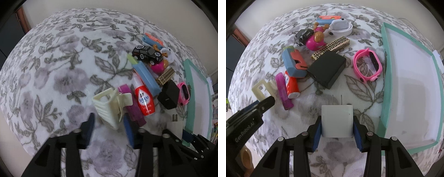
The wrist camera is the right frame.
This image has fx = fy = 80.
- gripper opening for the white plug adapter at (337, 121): 1.6 in.
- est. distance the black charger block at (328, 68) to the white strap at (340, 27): 5.6 in.
